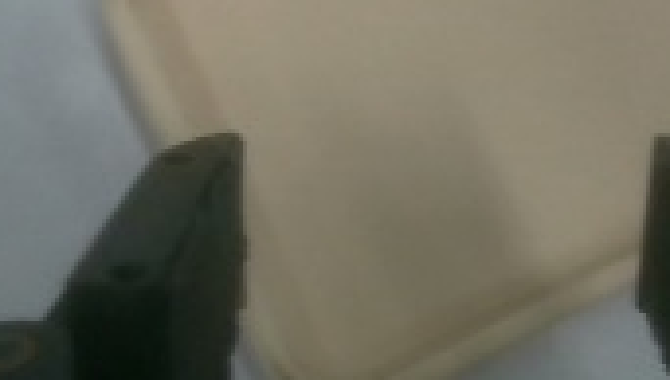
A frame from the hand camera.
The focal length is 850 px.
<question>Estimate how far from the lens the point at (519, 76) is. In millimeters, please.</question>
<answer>138 millimeters</answer>
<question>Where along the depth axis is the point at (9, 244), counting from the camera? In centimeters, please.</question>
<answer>13.2 centimeters</answer>
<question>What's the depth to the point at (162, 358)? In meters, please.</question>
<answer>0.066 meters</answer>
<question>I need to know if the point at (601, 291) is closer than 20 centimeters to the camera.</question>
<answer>Yes</answer>
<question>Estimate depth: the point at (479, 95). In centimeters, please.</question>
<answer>13.8 centimeters</answer>
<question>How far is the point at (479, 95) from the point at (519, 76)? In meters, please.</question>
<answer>0.007 meters</answer>
